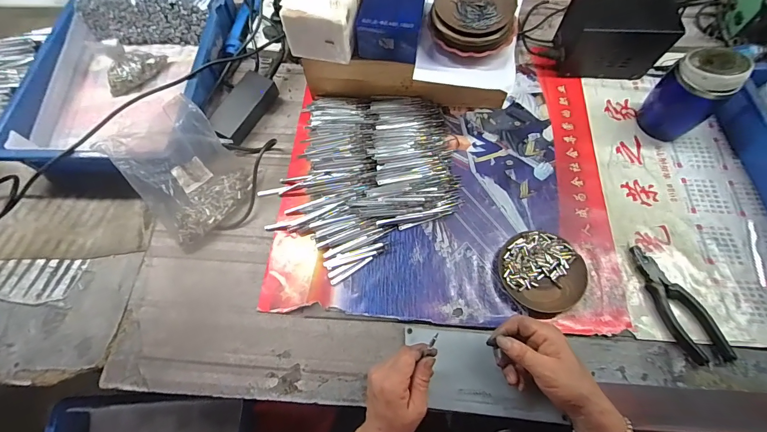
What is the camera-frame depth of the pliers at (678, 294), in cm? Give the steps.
Opposite edges: (629, 250), (709, 362)
Physical size across the line of sight: about 18.5 cm
Size in the image = sqrt((709 - 629)^2 + (362 - 250)^2) = 138 px
Focal length: about 370 px
Distance from the camera = focal length * physical size / size in the image = 370 * 18.5 / 138 = 49.6 cm
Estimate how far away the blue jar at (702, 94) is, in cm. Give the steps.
Opposite edges: (644, 132), (736, 50)
Physical size across the line of sight: about 19.2 cm
Size in the image = sqrt((736 - 644)^2 + (132 - 50)^2) = 123 px
Distance from the camera = focal length * physical size / size in the image = 370 * 19.2 / 123 = 57.8 cm
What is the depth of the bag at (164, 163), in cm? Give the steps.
Opposite edges: (130, 110), (228, 217)
Physical size across the line of sight: about 21.1 cm
Size in the image = sqrt((228 - 130)^2 + (217 - 110)^2) = 145 px
Distance from the camera = focal length * physical size / size in the image = 370 * 21.1 / 145 = 53.8 cm
